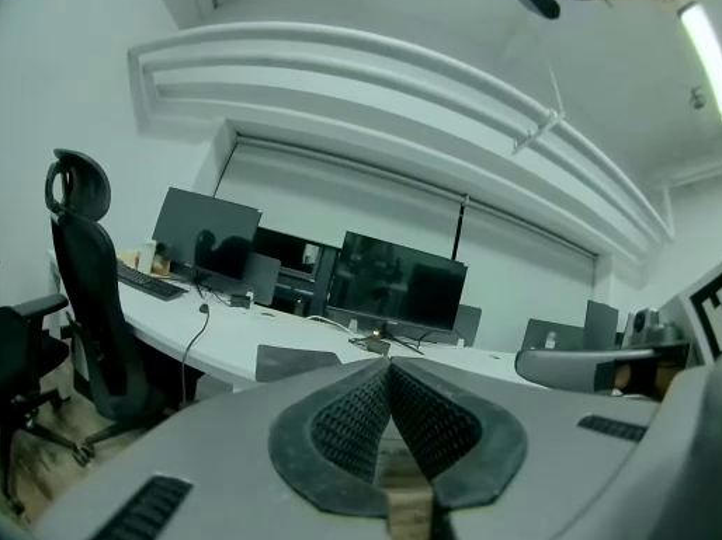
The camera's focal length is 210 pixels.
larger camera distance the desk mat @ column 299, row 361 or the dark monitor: The dark monitor
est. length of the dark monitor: 60.7 cm
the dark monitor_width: 33.3 cm
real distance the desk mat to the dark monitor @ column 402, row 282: 53.2 cm
